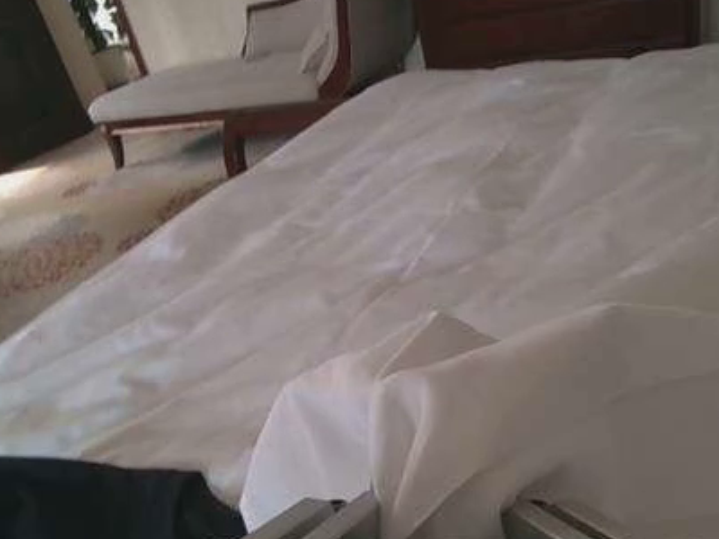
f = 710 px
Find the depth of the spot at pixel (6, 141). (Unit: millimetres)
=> Seen from the camera, the spot at pixel (6, 141) lies at a depth of 4681 mm.
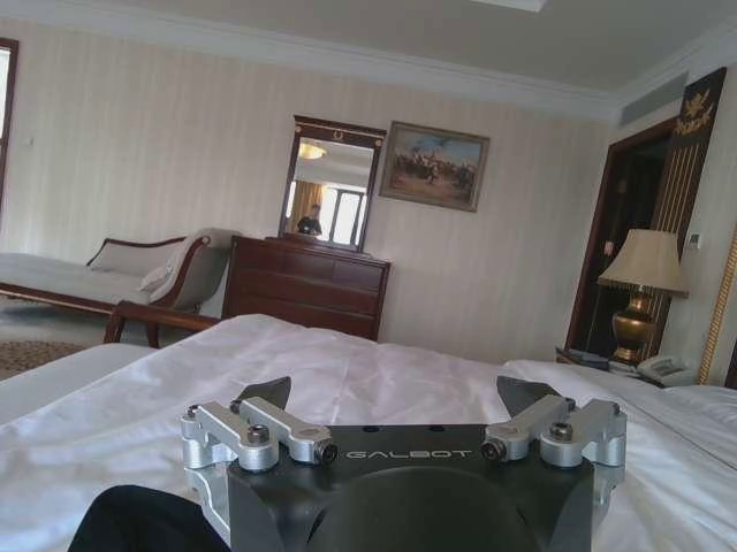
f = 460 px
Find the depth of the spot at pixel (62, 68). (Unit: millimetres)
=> Seen from the camera, the spot at pixel (62, 68) lies at a depth of 3570 mm.
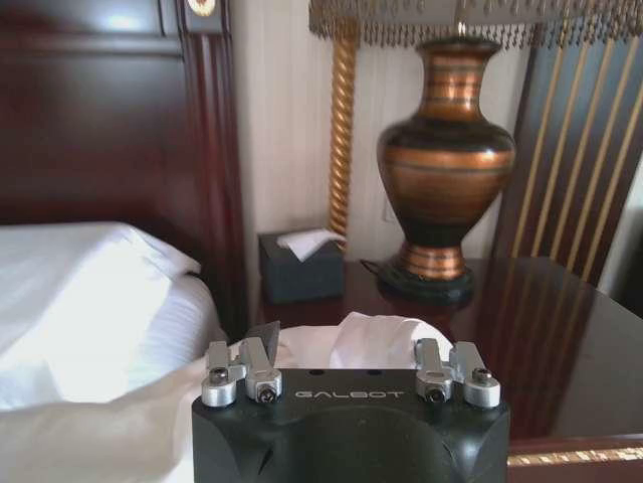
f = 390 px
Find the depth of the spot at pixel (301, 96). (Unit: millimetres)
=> Seen from the camera, the spot at pixel (301, 96) lies at a depth of 830 mm.
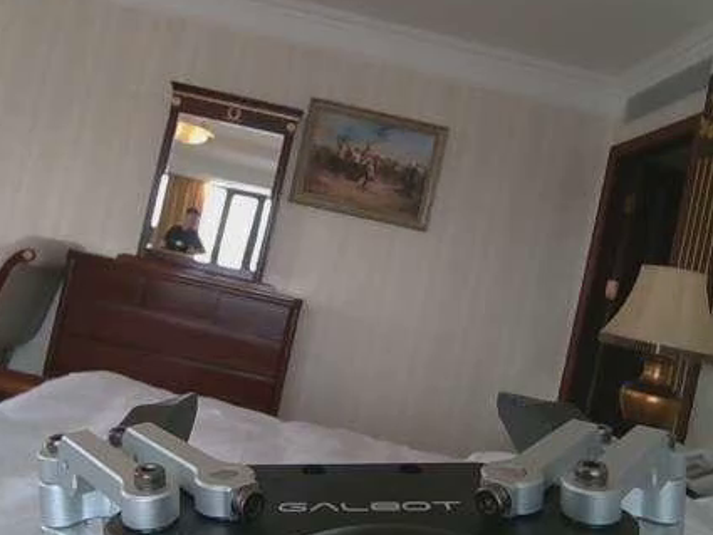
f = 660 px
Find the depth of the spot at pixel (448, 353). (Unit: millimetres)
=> Seen from the camera, the spot at pixel (448, 353) lies at a depth of 3725 mm.
